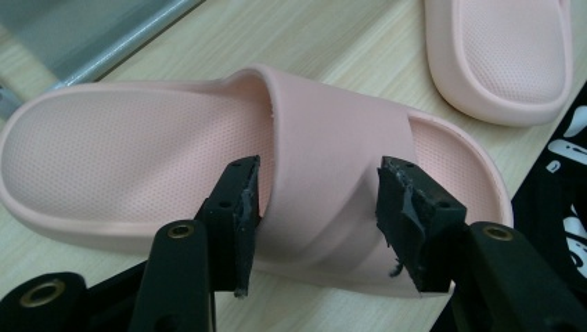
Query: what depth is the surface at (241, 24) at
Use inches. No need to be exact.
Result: 9
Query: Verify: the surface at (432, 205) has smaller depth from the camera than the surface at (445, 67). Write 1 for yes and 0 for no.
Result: 1
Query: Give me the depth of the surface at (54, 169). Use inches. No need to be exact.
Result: 6
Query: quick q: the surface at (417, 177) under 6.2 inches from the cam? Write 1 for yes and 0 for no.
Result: 1
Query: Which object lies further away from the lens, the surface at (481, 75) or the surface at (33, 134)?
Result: surface at (481, 75)
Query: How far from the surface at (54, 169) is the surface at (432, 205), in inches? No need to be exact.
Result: 7
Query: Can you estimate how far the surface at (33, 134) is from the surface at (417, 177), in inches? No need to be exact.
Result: 7
